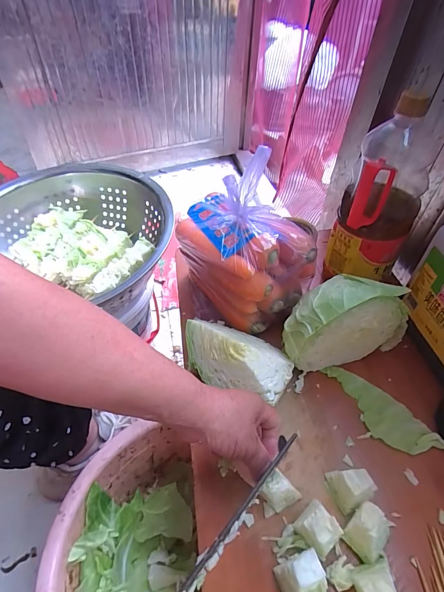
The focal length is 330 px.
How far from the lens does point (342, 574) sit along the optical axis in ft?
1.04

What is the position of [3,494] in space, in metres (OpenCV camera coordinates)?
(-0.386, 0.351, 0.586)

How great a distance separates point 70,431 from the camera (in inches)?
15.84

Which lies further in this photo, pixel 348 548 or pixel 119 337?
pixel 348 548

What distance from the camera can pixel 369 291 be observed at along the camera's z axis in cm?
37.2

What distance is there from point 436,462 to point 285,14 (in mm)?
1720

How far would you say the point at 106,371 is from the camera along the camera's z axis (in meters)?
0.26

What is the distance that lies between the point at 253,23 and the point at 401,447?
5.018 ft

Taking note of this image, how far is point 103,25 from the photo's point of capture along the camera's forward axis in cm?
85.4

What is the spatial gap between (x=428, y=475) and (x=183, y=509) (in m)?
0.33

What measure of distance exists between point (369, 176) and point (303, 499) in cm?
40.7

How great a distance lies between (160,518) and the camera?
0.49 metres

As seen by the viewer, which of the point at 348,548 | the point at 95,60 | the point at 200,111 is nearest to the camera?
the point at 348,548

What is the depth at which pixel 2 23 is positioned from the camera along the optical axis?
0.83 metres

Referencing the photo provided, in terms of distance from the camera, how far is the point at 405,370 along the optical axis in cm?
46.3

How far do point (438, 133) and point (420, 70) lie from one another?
0.10 m

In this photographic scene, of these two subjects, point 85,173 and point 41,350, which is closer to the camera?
point 41,350

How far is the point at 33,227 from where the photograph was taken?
605 mm

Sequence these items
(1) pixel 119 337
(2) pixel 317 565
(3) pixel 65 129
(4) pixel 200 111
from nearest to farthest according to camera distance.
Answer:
(1) pixel 119 337 < (2) pixel 317 565 < (3) pixel 65 129 < (4) pixel 200 111

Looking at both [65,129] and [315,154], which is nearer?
[65,129]

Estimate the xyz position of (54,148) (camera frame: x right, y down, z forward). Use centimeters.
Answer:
(-53.3, -47.0, 105.5)

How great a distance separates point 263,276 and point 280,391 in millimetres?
143

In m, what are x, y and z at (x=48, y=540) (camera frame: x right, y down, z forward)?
(-0.220, 0.311, 0.423)
